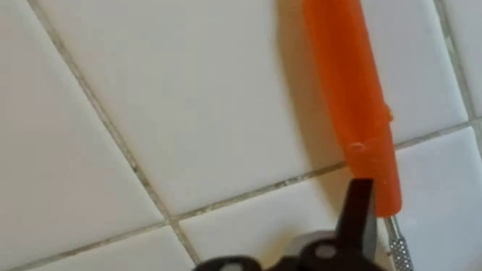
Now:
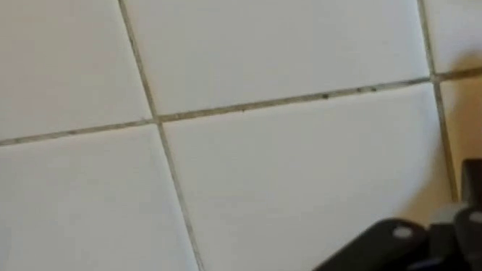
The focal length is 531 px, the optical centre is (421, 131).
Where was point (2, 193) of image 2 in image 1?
out of view
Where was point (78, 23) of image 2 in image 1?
out of view
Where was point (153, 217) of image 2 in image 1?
[6, 53]
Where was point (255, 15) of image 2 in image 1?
out of view
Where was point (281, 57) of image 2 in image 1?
out of view
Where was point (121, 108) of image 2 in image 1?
out of view
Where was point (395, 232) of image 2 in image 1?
on the gripper
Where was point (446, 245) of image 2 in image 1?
on the gripper
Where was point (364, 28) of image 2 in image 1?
out of view
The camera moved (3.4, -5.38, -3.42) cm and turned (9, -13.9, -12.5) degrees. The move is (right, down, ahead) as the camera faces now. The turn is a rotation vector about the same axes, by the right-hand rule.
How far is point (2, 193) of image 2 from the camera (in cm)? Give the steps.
Same point in image 1: out of view, so can't triangulate
Estimated depth ≈ 23.4 cm
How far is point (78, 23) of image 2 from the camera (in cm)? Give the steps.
Same point in image 1: out of view, so can't triangulate
Estimated depth ≈ 20.4 cm
